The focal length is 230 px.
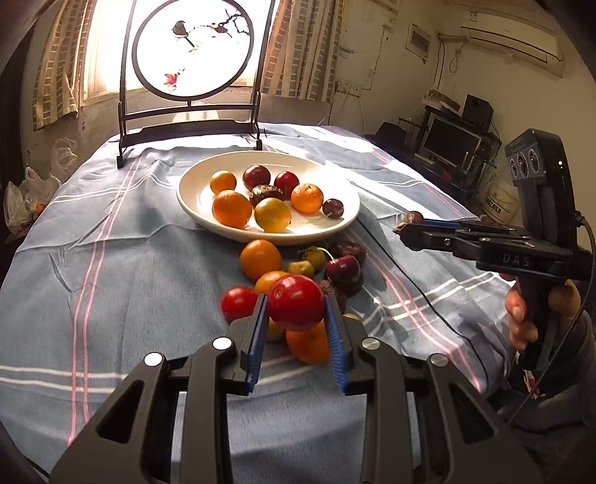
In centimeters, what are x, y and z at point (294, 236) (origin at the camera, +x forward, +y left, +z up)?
(22.2, 0.1, 0.8)

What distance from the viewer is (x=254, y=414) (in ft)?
0.391

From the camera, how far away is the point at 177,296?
182 millimetres

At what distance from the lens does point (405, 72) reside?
119.2 centimetres

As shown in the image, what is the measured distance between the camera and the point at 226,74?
1.414 feet

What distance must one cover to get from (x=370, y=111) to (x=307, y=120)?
0.506m

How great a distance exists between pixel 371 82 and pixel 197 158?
4.582ft

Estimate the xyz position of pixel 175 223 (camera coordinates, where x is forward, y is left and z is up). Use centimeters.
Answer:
(23.7, 13.8, 2.4)

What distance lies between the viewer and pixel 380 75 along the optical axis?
1.182 meters

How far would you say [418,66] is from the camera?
117.6 centimetres

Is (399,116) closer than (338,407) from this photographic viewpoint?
No

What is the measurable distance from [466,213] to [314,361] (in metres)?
0.529

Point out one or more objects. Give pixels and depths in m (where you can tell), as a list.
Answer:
- red tomato [296, 302]: 0.106 m
- black cable [421, 292]
- blue striped tablecloth [130, 261]: 0.199 m
- dark stand [190, 56]
- white plate [335, 223]

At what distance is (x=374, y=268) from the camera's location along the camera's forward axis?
25.2 centimetres

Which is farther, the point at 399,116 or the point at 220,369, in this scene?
the point at 399,116

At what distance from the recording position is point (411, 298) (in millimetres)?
224

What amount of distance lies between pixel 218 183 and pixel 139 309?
0.632 ft
